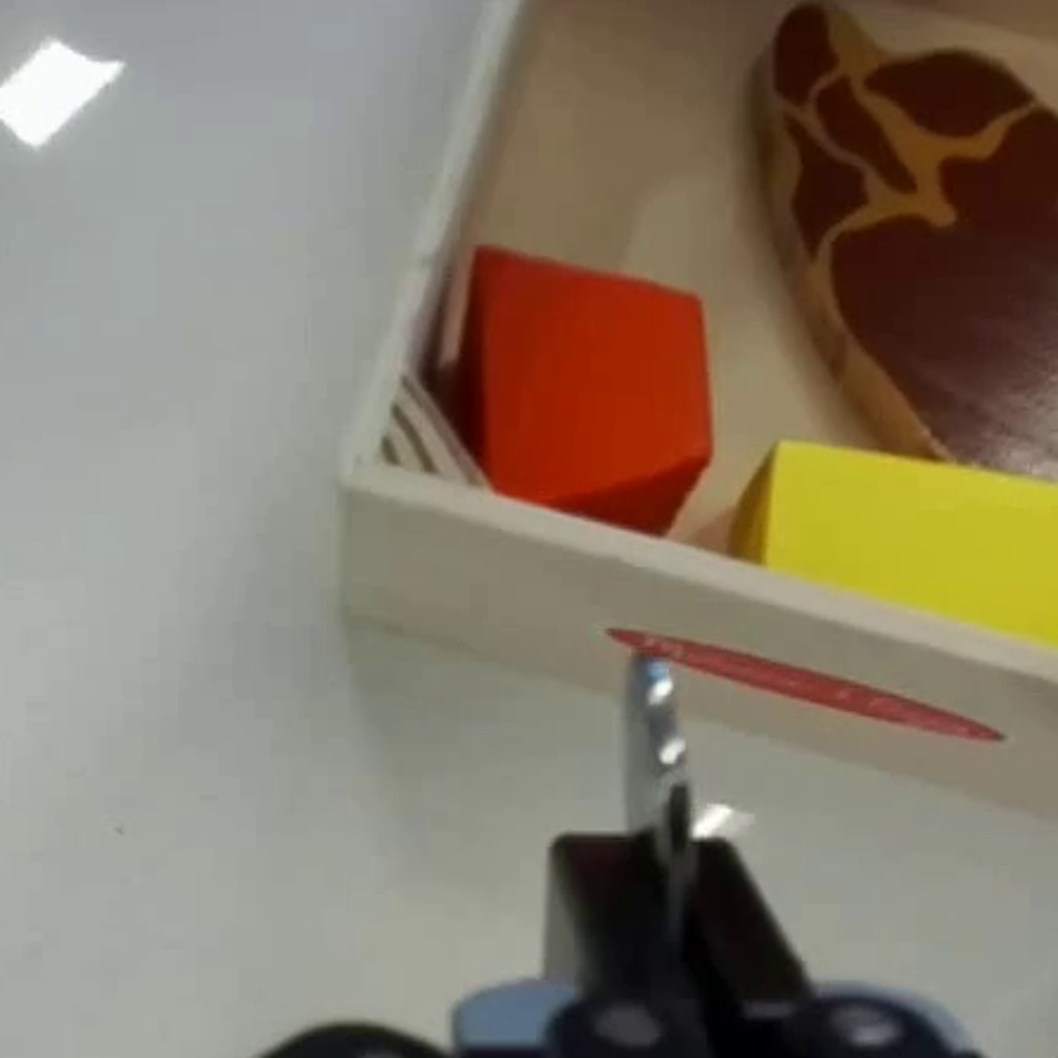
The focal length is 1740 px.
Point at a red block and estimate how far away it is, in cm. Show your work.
Location: (587, 340)
Endpoints: (461, 365), (709, 421)
Span in pixels = √((709 − 461)² + (421 − 365)²) = 254 px
True span ≈ 3.5 cm
Distance from the camera = focal length × true span ÷ span in pixels = 1740 × 3.5 ÷ 254 = 24.0 cm
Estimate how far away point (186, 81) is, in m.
0.293
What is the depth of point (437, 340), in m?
0.234
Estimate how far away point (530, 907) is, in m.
0.267
